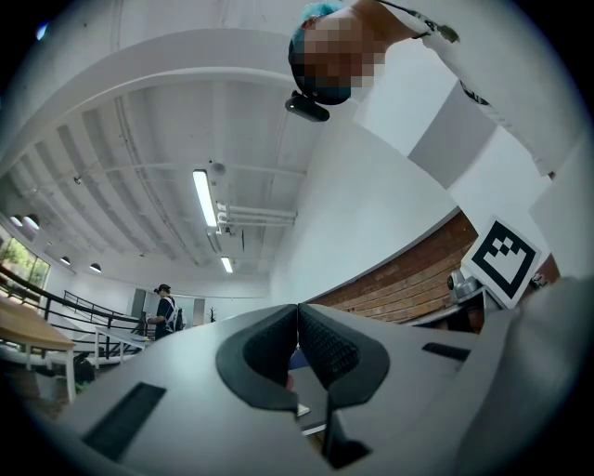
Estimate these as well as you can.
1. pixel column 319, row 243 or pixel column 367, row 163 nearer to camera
Should be pixel column 367, row 163.
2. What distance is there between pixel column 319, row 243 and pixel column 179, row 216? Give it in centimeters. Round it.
Close to 359 cm.
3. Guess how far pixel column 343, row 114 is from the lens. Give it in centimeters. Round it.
Roughly 135 cm from the viewpoint.
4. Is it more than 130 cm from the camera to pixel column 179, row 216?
Yes
